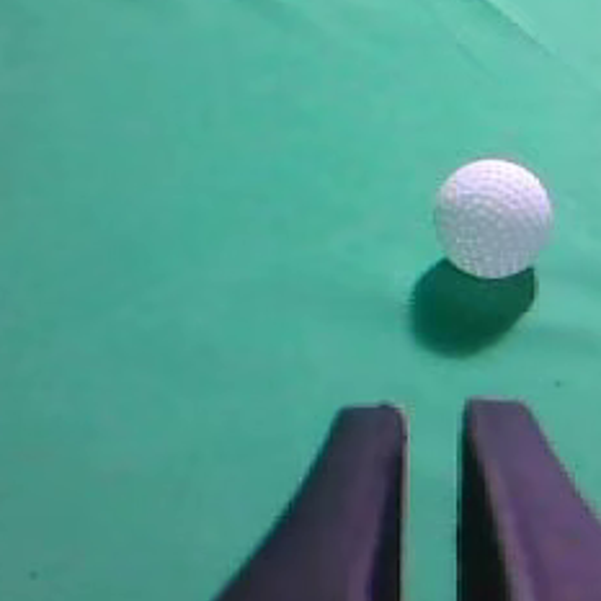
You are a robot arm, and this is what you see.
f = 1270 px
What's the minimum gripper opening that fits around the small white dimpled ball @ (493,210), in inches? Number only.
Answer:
1.5
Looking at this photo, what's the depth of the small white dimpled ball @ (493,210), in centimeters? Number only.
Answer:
40.6
